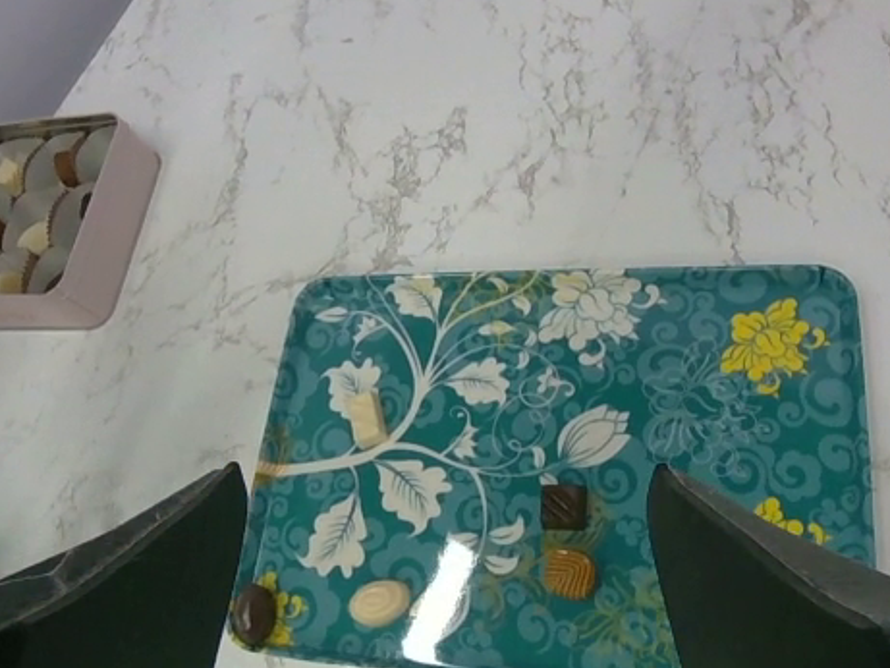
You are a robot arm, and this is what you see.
Q: Placing a thin print of this photo face down on a lightbox and looking down through the paper, which side would the dark round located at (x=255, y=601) appear on: left or right?
A: Right.
Q: Suppose a sheet of paper hides the photo's left half. Would most of the dark round be hidden?
A: Yes.
